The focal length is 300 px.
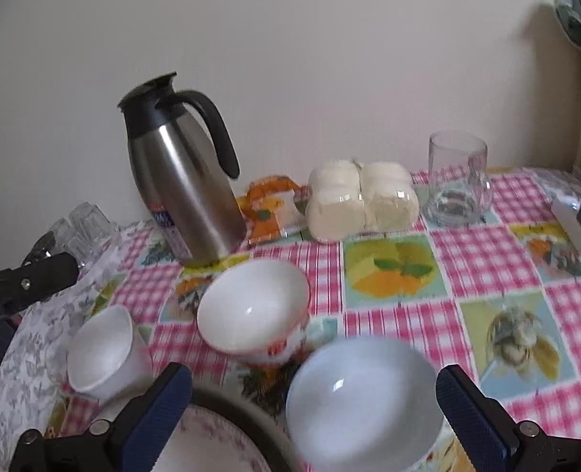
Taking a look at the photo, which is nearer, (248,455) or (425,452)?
(425,452)

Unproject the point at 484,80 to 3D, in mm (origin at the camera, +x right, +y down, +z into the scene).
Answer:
(341, -304, 401)

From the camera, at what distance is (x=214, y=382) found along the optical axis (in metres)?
0.272

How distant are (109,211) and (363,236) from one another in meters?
0.607

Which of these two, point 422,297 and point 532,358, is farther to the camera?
point 422,297

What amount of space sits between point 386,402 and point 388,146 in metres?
0.443

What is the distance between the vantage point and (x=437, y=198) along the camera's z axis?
0.368 meters

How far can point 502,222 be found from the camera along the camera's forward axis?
349 mm

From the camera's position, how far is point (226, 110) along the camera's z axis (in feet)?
1.621

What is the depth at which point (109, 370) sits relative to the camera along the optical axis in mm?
312

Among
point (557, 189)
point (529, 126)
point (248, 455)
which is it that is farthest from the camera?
point (529, 126)

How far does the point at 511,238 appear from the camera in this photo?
31.9 centimetres

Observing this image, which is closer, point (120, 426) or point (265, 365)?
point (120, 426)

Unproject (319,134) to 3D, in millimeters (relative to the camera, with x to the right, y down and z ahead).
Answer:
(50, -185, 510)

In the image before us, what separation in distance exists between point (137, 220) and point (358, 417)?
644mm

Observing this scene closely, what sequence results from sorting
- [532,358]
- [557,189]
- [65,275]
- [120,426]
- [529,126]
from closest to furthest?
1. [120,426]
2. [65,275]
3. [532,358]
4. [557,189]
5. [529,126]

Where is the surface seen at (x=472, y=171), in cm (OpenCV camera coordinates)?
(22.0, -8.8, 30.7)

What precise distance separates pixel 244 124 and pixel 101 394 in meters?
0.473

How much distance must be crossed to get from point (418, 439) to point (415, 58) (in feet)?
1.745

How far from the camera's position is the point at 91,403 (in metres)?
0.273

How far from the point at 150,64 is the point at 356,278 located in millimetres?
522

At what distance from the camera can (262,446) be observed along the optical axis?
16.4 cm

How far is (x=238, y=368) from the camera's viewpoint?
27.9 cm
